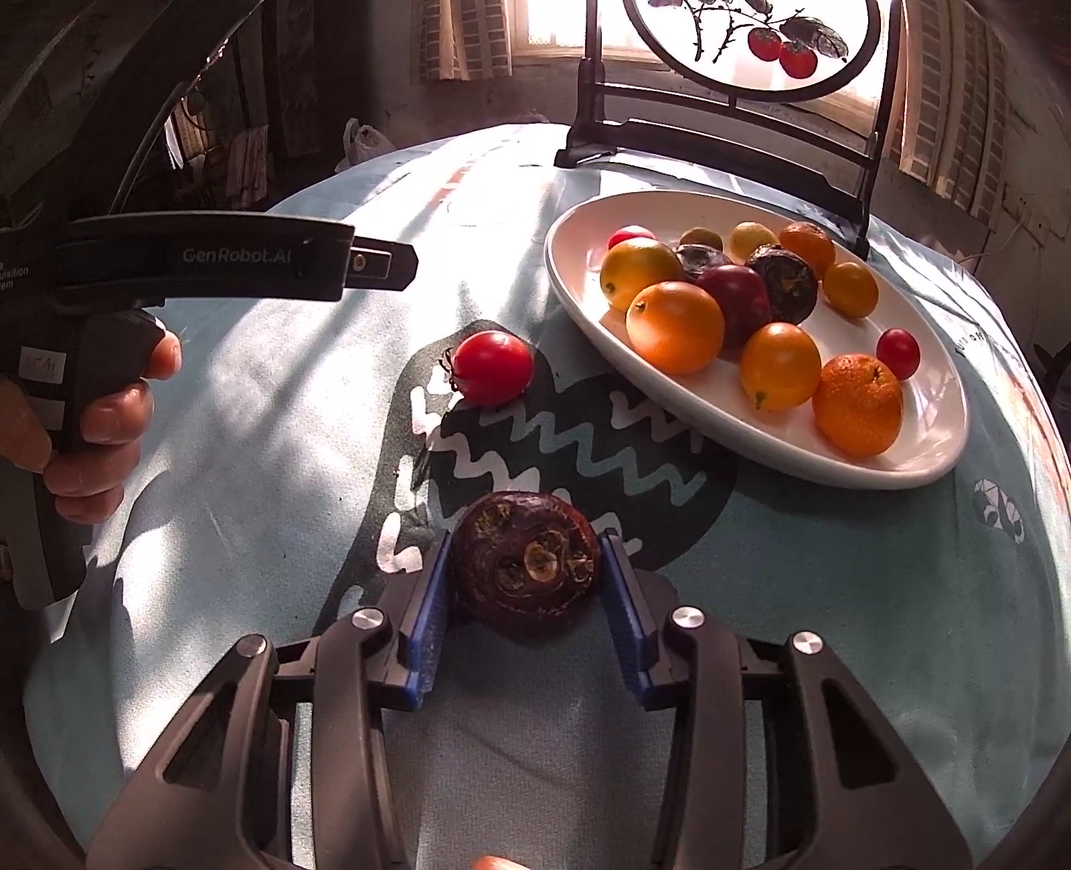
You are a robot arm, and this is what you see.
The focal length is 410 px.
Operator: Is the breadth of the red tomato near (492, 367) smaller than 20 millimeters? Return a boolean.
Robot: False
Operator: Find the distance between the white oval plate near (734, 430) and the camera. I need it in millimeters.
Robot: 114
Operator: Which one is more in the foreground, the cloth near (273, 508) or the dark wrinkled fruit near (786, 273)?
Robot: cloth
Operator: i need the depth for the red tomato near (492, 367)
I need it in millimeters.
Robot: 157
